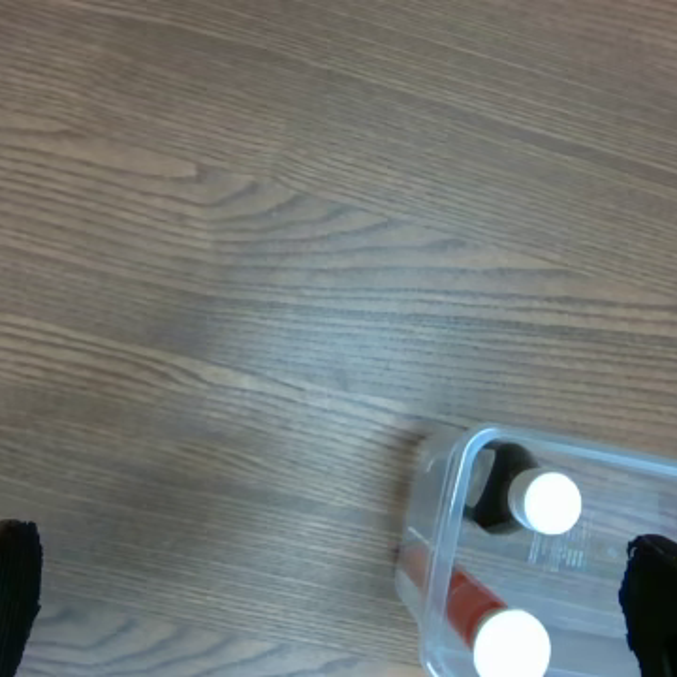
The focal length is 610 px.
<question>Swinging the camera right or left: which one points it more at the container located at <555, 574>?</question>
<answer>right</answer>
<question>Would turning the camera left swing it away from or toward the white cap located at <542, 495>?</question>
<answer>away from</answer>
